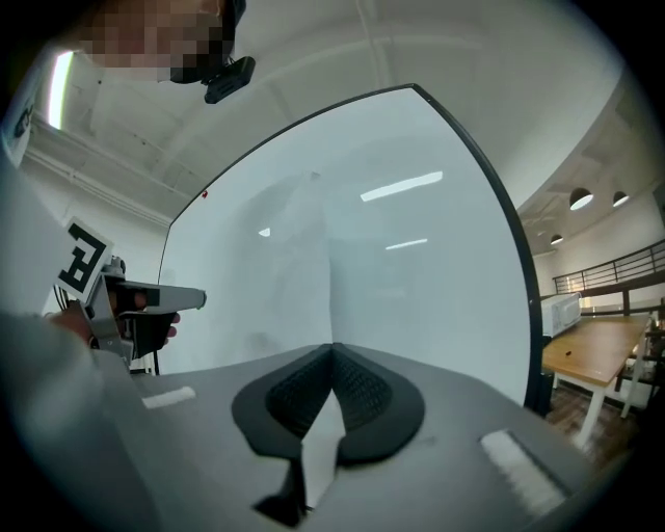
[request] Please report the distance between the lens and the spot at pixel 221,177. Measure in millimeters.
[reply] 418mm
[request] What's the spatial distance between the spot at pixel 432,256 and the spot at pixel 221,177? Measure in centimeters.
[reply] 61.2cm
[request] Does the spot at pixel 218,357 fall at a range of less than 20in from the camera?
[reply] Yep
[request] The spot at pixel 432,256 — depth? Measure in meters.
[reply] 0.154m
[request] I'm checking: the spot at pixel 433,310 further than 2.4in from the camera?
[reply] Yep
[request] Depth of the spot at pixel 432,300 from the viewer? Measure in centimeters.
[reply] 14.6cm
